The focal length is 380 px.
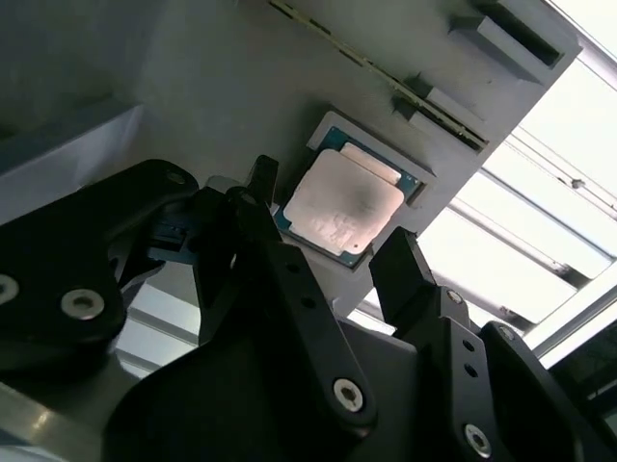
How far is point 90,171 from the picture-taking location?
0.146 meters

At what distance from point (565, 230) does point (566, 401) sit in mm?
135

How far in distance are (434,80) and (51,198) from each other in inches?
5.81

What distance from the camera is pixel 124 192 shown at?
89 millimetres

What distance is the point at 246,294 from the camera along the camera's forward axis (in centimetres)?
9.0

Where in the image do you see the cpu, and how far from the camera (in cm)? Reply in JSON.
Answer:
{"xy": [342, 204], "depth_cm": 16.8}

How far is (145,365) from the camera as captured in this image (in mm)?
252

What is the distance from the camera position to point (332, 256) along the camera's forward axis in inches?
7.32

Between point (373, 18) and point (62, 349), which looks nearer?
point (62, 349)

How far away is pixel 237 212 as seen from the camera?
4.11 inches

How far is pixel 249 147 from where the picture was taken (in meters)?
0.171

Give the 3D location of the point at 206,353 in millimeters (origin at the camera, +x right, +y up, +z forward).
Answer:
(-18, -22, 68)

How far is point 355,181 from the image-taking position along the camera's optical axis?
0.162 m

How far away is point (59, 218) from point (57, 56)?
0.118 meters

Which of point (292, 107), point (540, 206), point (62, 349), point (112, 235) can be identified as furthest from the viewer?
point (540, 206)

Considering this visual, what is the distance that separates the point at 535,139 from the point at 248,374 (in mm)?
171

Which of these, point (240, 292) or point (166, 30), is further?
point (166, 30)

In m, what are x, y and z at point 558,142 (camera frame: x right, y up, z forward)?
(0.116, 0.040, 0.174)
